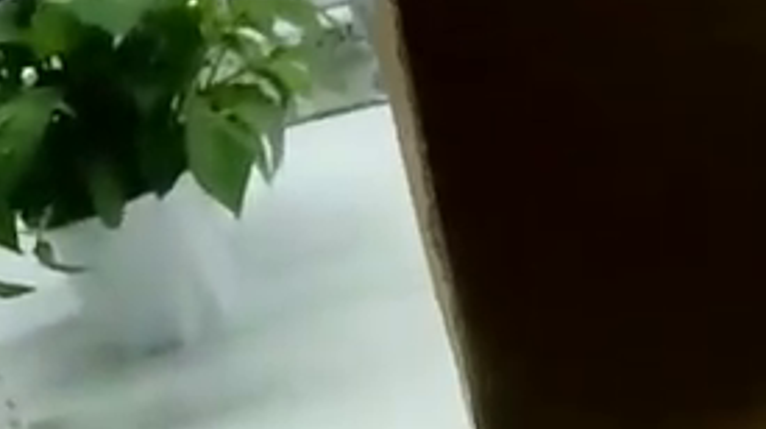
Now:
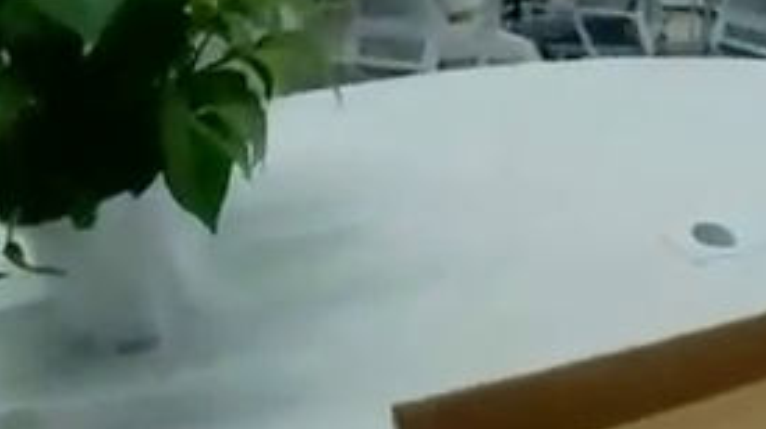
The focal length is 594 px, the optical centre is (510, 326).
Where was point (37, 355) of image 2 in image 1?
[66, 366]
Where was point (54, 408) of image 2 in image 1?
[83, 413]
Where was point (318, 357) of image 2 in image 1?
[344, 348]
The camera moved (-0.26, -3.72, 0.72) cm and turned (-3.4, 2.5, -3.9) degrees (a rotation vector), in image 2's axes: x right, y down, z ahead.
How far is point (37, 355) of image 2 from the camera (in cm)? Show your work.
In image 1: (66, 366)
Lens distortion: too large to triangulate
Depth: about 37.6 cm
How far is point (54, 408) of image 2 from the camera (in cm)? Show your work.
In image 1: (83, 413)
Lens distortion: too large to triangulate
Depth: about 33.5 cm
